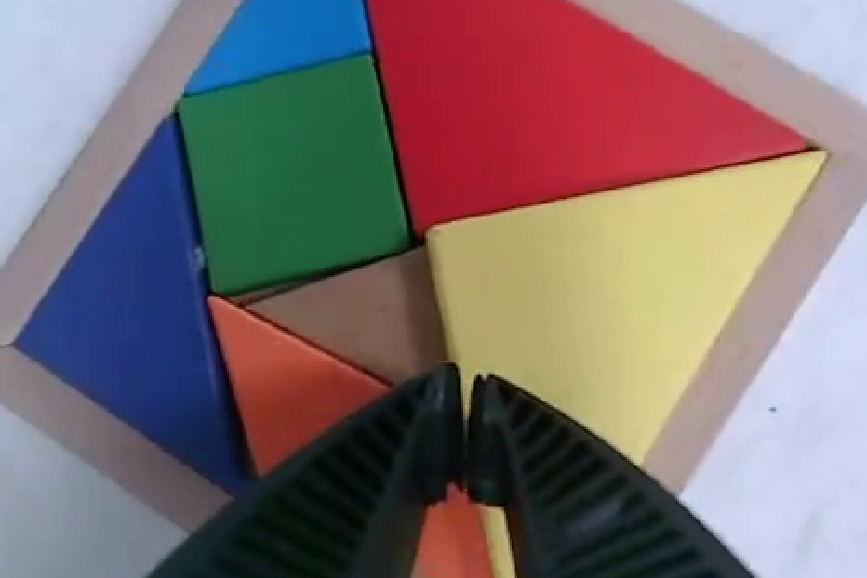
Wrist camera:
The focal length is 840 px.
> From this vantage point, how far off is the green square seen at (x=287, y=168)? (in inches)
5.9
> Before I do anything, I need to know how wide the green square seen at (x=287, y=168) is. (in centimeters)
3.6
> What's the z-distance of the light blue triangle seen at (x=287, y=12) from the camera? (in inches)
6.0
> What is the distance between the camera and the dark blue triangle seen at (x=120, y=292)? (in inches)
5.9
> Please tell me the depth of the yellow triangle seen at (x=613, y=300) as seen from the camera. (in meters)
0.144
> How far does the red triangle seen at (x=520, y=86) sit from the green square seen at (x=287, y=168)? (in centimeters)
4.4
